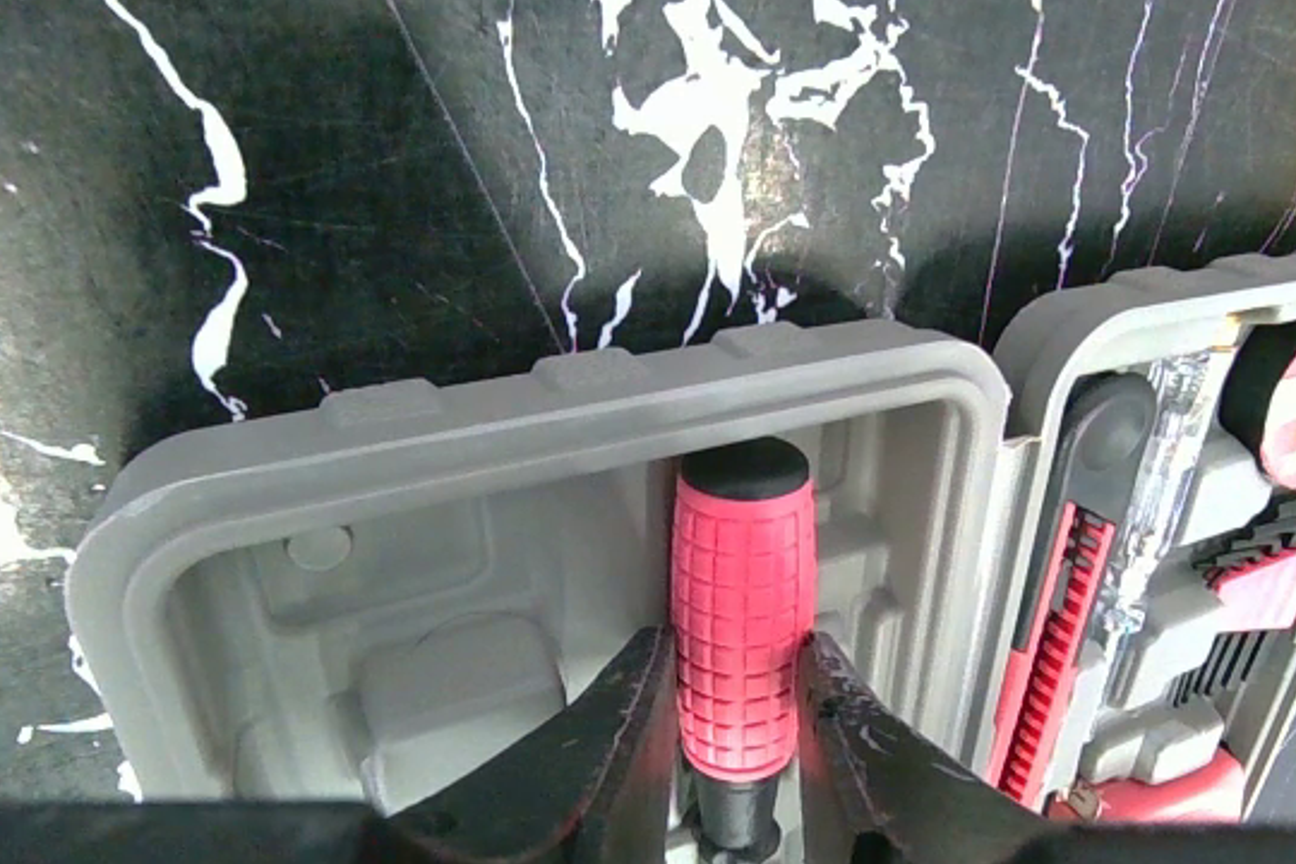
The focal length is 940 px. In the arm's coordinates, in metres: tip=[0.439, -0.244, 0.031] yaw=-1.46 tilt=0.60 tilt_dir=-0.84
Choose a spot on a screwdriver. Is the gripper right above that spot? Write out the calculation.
Screwdriver: at (745, 519)
Spot straight below the gripper: (733, 648)
Error right in the image: about -0.001 m
Error up in the image: about 0.027 m
Image right, in the arm's axes = (cos(yaw), sin(yaw)) = (cos(-1.46), sin(-1.46)) = (0.111, -0.994)
Image up, in the arm's axes = (-sin(yaw), cos(yaw)) = (0.994, 0.111)
Move = error right * image right + error up * image up = -0.001 * (0.111, -0.994) + 0.027 * (0.994, 0.111) = (0.027, 0.004) m
Target = tip + move = (0.439, -0.244) + (0.027, 0.004) = (0.466, -0.240) m
Distance to move = sqrt(0.027^2 + 0.004^2) = 0.027 m
Lined up (within 0.02 m)? 0.027 >= 0.02, so no
